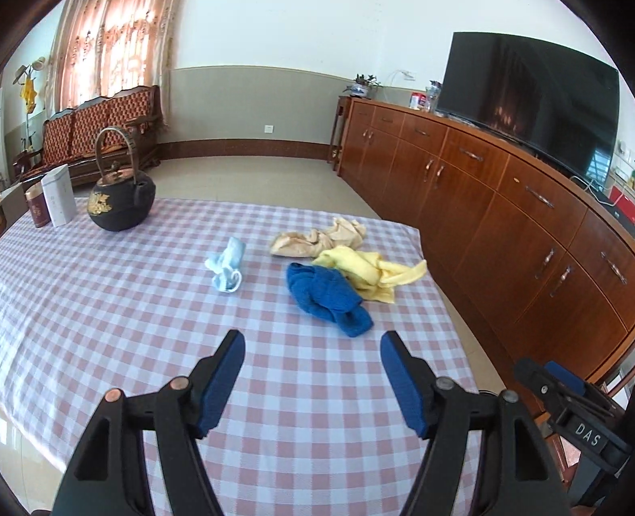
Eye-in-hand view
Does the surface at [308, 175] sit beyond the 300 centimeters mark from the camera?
no
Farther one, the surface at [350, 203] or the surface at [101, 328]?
Ranking the surface at [350, 203] and the surface at [101, 328] by depth, the farther comes out as the surface at [350, 203].
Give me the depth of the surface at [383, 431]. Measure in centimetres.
The distance between the lens and the surface at [383, 431] is 18 centimeters.
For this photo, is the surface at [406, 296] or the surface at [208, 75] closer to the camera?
Between the surface at [406, 296] and the surface at [208, 75], the lens is nearest to the surface at [406, 296].
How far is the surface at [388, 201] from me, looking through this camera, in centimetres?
From the viewpoint of this photo, the surface at [388, 201] is 150 centimeters away.
